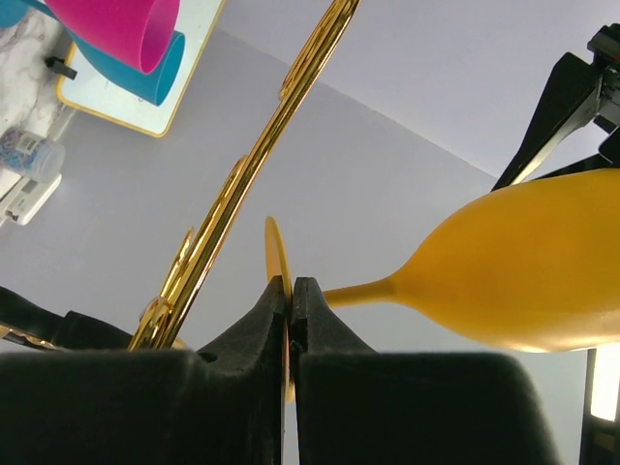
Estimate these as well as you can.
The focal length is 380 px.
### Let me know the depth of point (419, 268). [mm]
Approximately 164 millimetres.

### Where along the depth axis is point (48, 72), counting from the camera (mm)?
Depth: 509 millimetres.

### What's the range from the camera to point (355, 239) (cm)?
Roughly 79.6 centimetres from the viewpoint.

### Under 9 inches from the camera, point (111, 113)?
no

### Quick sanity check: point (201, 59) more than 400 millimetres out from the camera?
yes

